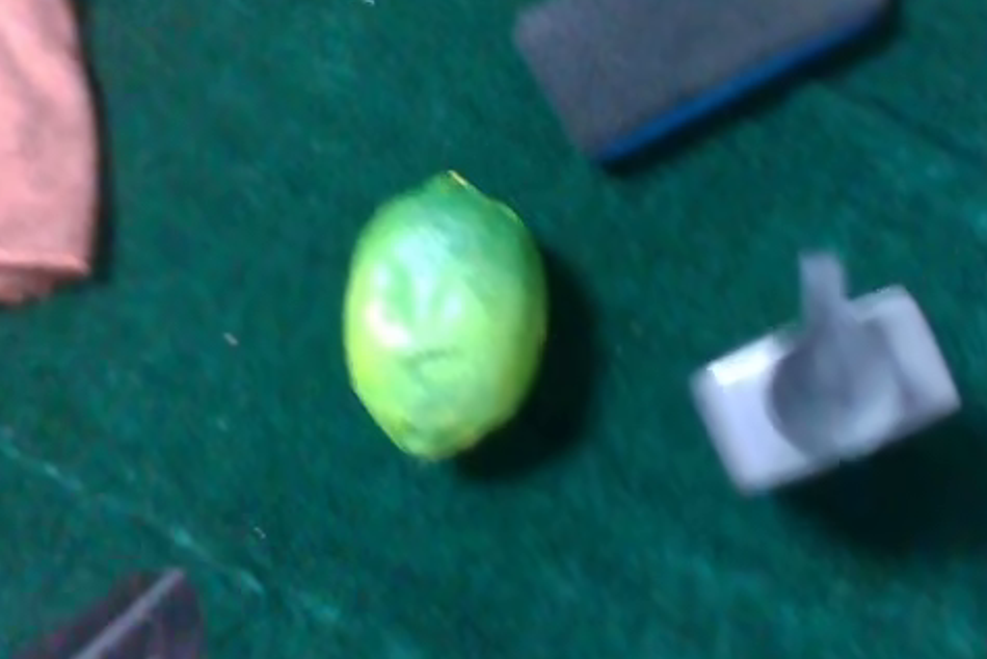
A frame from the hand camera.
- Operator question: is the orange towel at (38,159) to the gripper's left in this view?
- Yes
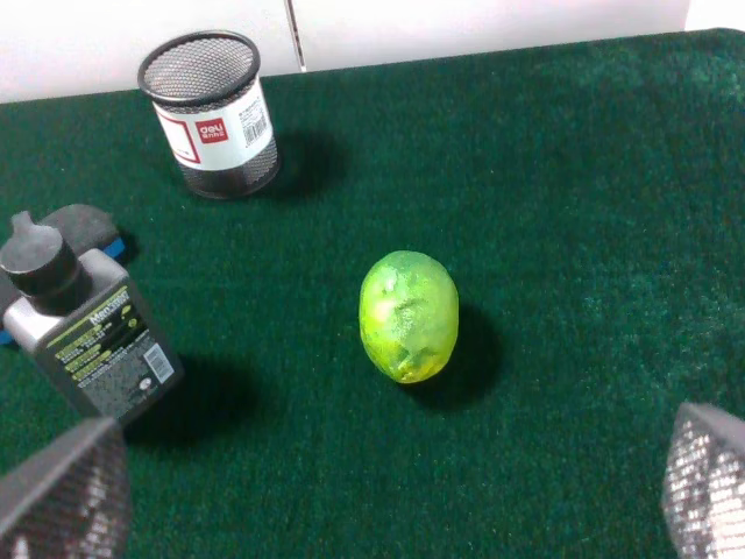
- Operator question: is the ball to the gripper's left in this view?
- No
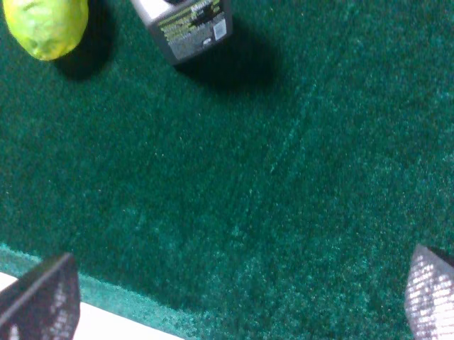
- Operator question: is the ball to the gripper's left in this view?
- Yes
